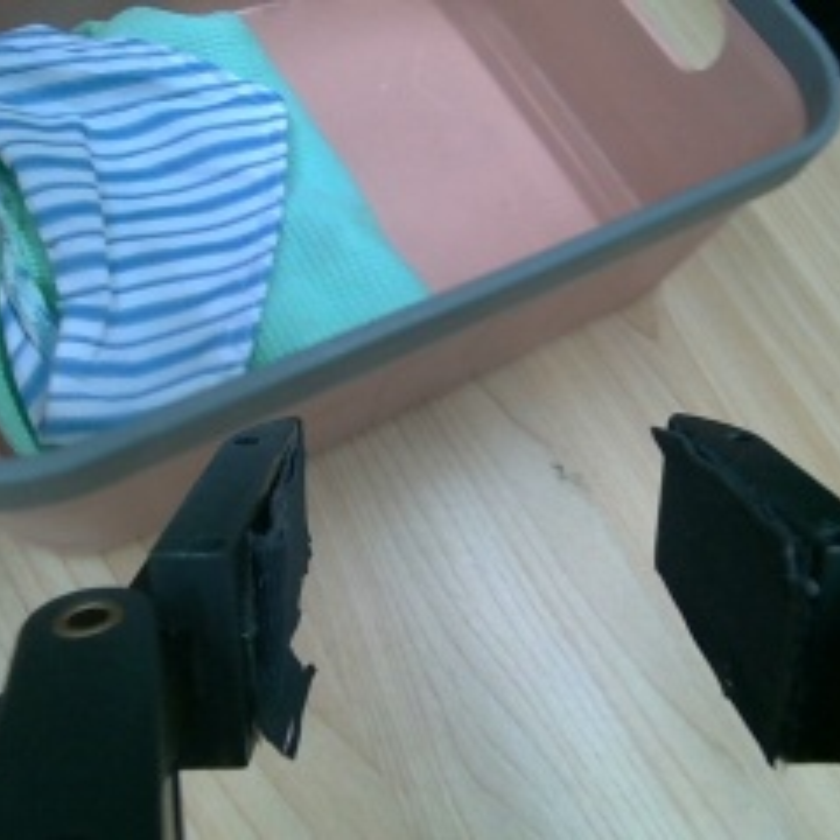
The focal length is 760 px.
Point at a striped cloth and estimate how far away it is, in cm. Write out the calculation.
Pixel: (103, 138)
Endpoints: (2, 243), (286, 134)
Apparent size = √((286 − 2)² + (243 − 134)²) = 304 px
Physical size ≈ 8.9 cm
Distance from the camera = focal length × physical size ÷ apparent size = 760 × 8.9 ÷ 304 = 22.2 cm
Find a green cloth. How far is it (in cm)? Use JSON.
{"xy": [344, 278], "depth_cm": 22.7}
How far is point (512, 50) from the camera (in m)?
0.315
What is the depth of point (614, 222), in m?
0.178
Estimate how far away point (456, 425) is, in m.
0.248
